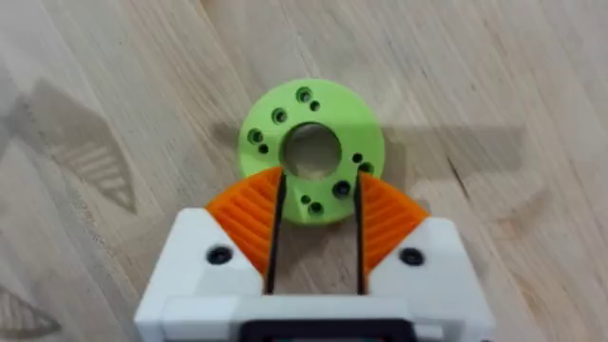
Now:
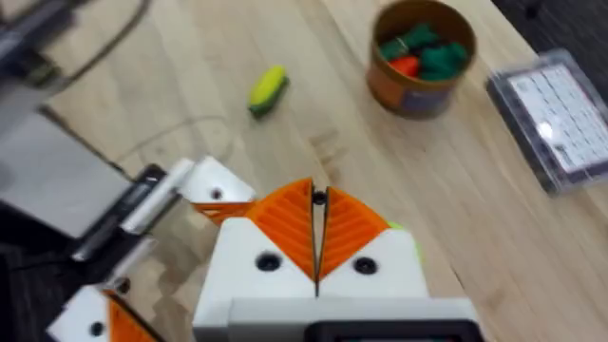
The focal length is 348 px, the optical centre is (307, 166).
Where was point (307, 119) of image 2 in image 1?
out of view
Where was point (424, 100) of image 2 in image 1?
out of view
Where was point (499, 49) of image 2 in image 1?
out of view
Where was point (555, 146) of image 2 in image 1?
out of view
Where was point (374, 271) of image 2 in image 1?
on the gripper
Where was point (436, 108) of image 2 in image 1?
out of view
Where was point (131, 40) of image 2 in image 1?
out of view
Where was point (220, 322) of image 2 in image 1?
on the gripper
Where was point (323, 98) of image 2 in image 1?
out of view
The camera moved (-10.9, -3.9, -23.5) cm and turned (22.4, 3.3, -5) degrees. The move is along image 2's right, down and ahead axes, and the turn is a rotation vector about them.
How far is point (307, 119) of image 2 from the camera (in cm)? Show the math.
Match in image 1: out of view, so can't triangulate
Estimated depth ≈ 51.9 cm
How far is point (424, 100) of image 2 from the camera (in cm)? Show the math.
Match in image 1: out of view, so can't triangulate
Estimated depth ≈ 47.4 cm
